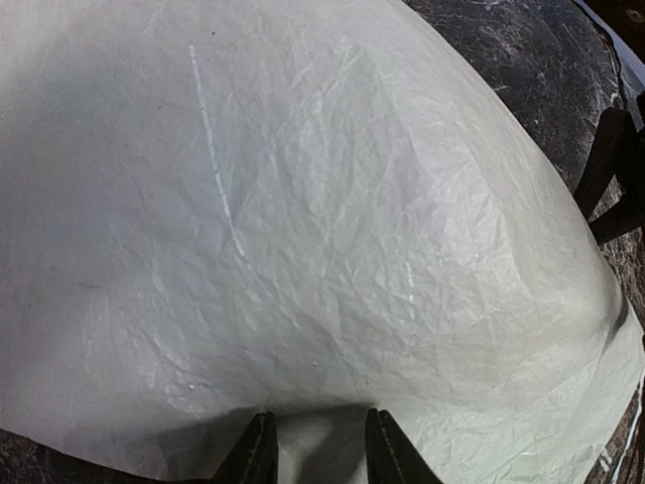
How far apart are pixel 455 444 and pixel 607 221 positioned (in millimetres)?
136

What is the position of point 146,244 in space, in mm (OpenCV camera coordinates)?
(-52, 0, 98)

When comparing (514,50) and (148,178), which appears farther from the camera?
(514,50)

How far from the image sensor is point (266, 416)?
0.286ft

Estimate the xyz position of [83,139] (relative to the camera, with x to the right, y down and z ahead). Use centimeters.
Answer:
(-8.4, -3.8, 10.2)

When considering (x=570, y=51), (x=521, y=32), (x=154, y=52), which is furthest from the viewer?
(x=570, y=51)

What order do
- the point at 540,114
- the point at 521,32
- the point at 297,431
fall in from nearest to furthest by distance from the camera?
the point at 297,431, the point at 540,114, the point at 521,32

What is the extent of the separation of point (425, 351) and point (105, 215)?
11.1 centimetres

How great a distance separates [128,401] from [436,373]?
0.313 feet

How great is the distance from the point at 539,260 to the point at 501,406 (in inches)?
2.25

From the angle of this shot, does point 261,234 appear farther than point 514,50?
No

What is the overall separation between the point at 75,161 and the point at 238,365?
0.294ft

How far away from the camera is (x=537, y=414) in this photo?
10.5 centimetres

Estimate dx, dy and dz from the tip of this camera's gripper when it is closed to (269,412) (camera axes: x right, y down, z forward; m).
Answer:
(-0.015, -0.005, -0.001)

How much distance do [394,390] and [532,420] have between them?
6.5 centimetres

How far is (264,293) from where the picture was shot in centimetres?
9.8

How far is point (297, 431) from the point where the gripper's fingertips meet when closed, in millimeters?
8

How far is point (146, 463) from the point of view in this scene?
80 millimetres

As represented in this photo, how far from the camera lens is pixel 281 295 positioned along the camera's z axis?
0.10 metres

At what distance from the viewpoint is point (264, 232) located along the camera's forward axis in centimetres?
10.2

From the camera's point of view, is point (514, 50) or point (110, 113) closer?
point (110, 113)

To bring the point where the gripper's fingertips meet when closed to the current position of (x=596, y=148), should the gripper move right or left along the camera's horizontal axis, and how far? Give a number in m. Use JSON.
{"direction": "right", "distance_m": 0.135}

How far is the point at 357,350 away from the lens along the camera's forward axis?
0.10m

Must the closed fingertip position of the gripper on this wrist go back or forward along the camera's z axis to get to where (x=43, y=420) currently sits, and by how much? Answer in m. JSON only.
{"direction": "back", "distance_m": 0.017}

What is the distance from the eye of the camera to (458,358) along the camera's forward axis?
0.10 m

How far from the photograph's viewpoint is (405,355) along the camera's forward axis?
100mm

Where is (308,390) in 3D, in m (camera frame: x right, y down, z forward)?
(-0.001, 0.044, 0.098)
